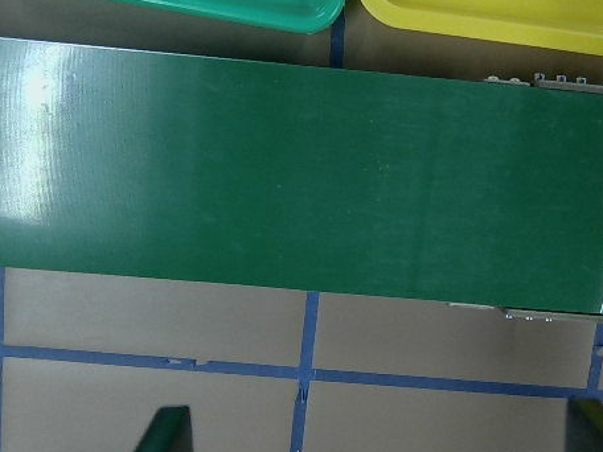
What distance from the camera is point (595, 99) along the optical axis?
1.290ft

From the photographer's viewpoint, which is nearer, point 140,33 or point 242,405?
point 140,33

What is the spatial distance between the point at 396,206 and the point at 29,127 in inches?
9.71

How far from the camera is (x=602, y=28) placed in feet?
1.47

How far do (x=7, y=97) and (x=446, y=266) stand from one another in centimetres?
31.0

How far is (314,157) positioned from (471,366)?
0.757 feet

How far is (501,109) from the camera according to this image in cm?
39.6

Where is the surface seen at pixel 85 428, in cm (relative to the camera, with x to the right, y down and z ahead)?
(-17.8, 16.7, 52.4)

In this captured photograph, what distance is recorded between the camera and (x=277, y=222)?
41.5cm

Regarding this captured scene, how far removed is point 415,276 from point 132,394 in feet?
0.85

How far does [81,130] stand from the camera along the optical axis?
1.336 feet

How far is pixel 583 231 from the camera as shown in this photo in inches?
16.19

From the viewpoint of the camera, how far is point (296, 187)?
410mm

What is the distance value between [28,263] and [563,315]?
367 mm

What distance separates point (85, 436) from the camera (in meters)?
0.53

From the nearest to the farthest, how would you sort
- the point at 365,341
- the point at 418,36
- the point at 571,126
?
the point at 571,126
the point at 418,36
the point at 365,341

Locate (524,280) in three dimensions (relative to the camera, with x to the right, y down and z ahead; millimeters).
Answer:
(153, 38, 418)

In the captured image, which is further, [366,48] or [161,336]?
[161,336]

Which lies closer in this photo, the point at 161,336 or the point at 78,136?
the point at 78,136

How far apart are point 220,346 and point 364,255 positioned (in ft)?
0.53

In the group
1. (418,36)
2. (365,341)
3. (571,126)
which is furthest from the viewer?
(365,341)

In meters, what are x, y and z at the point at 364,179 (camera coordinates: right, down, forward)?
(0.042, -0.031, 0.408)

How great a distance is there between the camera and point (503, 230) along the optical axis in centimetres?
41.2
